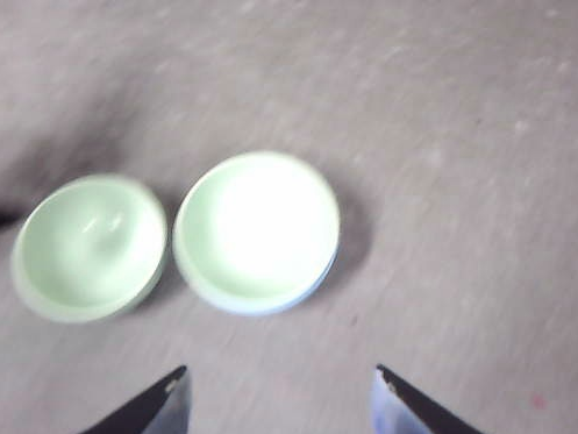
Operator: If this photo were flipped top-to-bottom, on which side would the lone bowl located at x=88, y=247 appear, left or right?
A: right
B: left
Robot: B: left
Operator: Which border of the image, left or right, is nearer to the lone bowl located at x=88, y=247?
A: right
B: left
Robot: B: left
